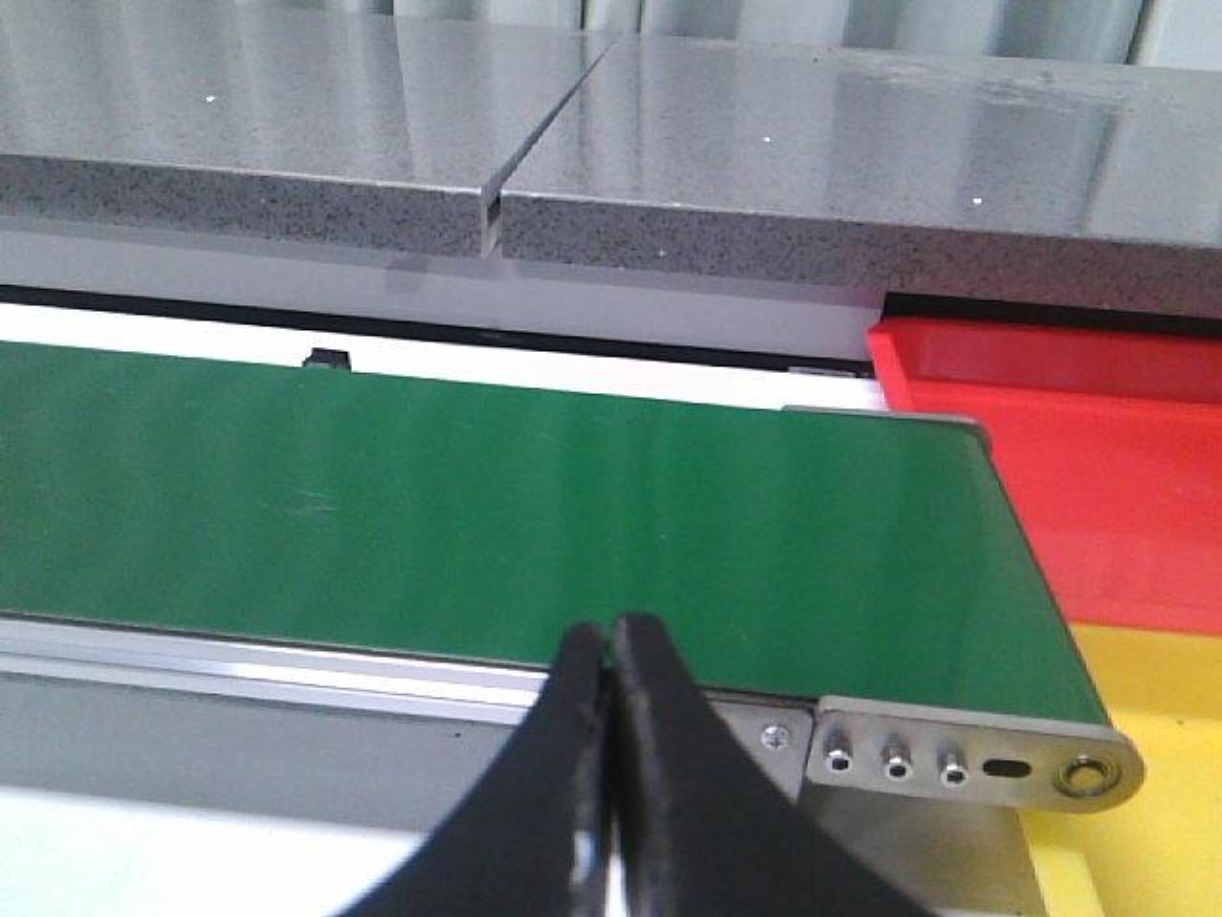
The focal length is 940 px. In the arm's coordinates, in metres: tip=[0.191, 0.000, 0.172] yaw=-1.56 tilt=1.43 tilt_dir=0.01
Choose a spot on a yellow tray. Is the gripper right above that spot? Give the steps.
Yellow tray: at (1142, 858)
Spot straight below the gripper: below the picture
Gap right in the picture ≈ 0.158 m
Gap up in the picture ≈ 0.099 m
Picture right, in the arm's axes = (cos(yaw), sin(yaw)) = (cos(-1.56), sin(-1.56)) = (0.011, -1.000)
Picture up, in the arm's axes = (-sin(yaw), cos(yaw)) = (1.000, 0.011)
Move = gap right × picture right + gap up × picture up = 0.158 × (0.011, -1.000) + 0.099 × (1.000, 0.011) = (0.101, -0.157) m
Target = tip + move = (0.191, 0.000) + (0.101, -0.157) = (0.292, -0.157) m
Distance to move = √(0.101² + (-0.157)²) = 0.187 m
Lined up (within 0.02 m)? 0.187 ≥ 0.02, so no
